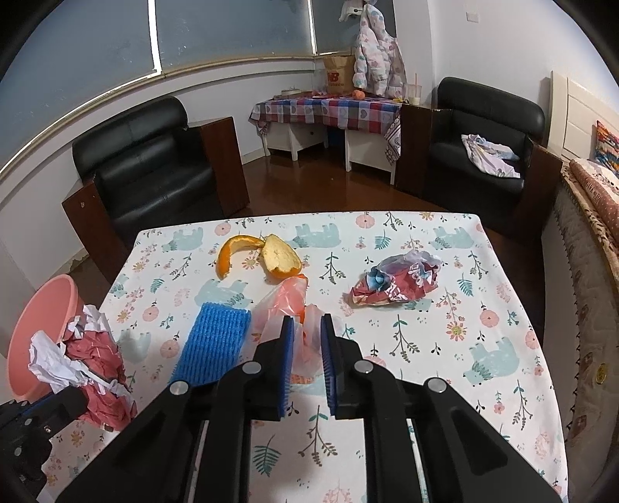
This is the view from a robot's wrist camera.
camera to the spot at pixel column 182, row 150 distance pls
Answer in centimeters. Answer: 113.9
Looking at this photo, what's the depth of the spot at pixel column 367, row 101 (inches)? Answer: 44.9
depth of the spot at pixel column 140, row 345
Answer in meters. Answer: 0.189
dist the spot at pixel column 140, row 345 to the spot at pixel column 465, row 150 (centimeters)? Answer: 139.3
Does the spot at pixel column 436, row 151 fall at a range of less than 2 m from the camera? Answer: Yes.
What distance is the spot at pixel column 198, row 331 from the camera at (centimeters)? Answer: 19.1
